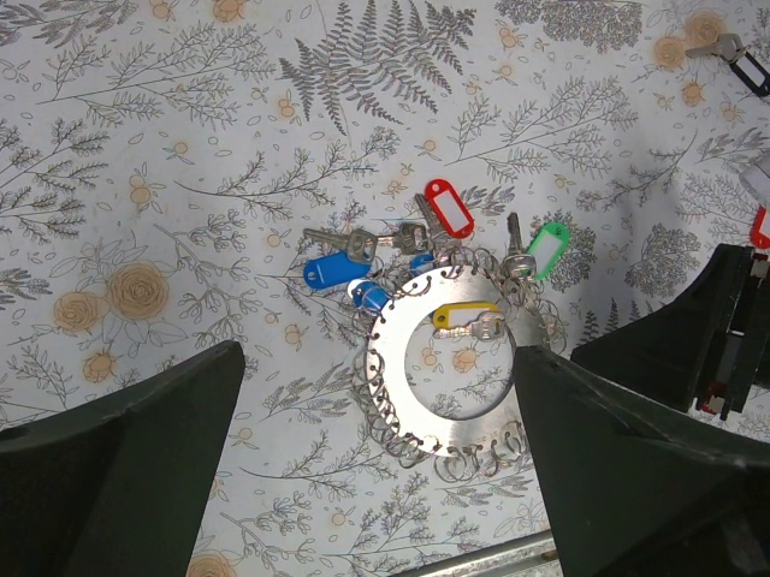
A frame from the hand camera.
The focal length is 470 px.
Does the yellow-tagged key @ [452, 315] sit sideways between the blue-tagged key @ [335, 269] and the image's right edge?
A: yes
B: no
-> A
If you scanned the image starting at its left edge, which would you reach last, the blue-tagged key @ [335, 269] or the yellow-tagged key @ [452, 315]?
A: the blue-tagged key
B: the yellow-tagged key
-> B
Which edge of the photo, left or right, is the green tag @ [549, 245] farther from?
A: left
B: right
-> A
